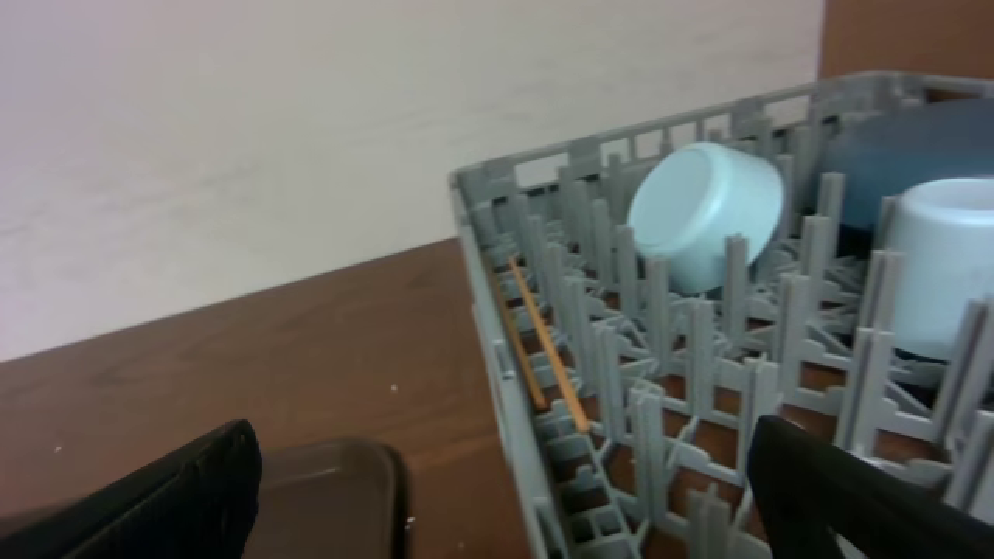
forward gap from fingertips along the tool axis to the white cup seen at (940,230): 7.0 inches.
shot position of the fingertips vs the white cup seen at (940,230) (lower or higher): Lower.
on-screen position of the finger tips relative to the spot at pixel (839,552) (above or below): Above.
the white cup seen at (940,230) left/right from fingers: 9.1 inches right.
